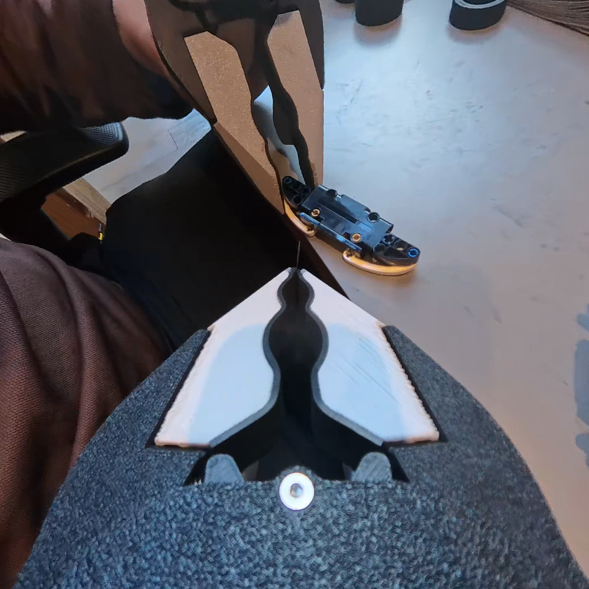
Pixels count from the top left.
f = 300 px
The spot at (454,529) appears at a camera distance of 45 millimetres.
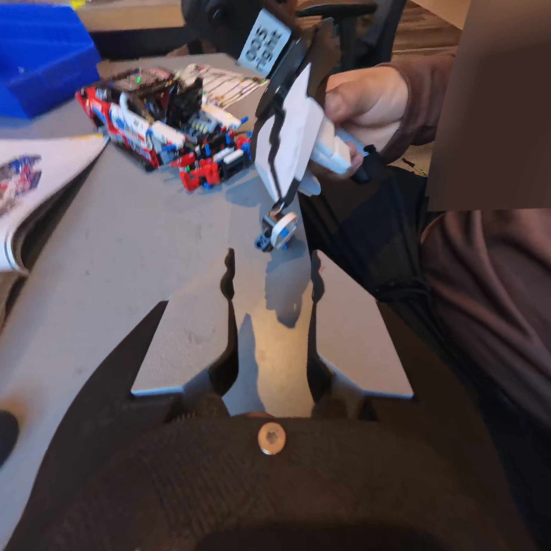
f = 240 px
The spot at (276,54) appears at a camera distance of 202 millimetres.
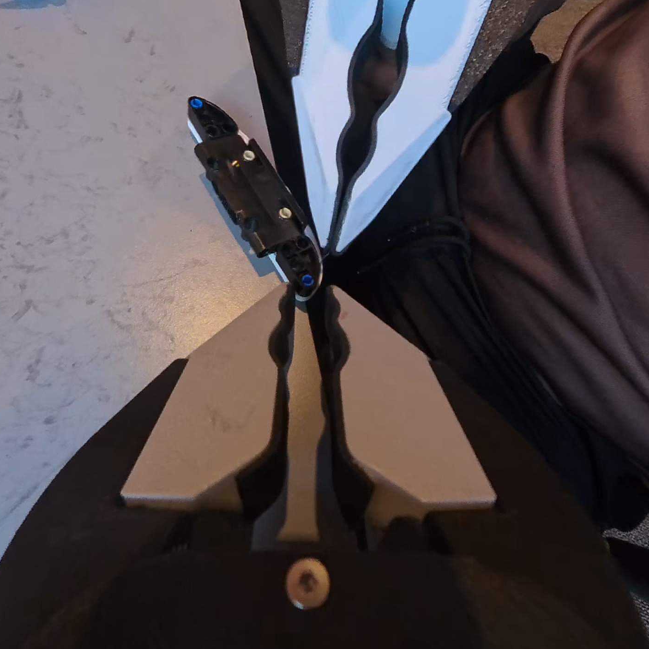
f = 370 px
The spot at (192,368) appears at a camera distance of 90 millimetres.
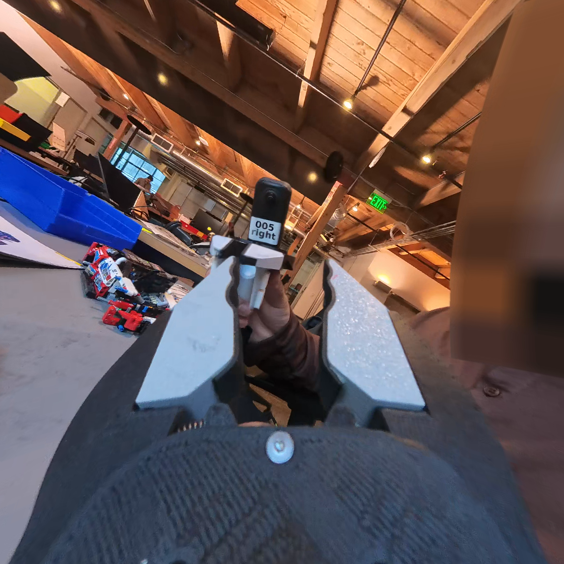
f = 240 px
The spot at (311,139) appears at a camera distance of 4110 millimetres.
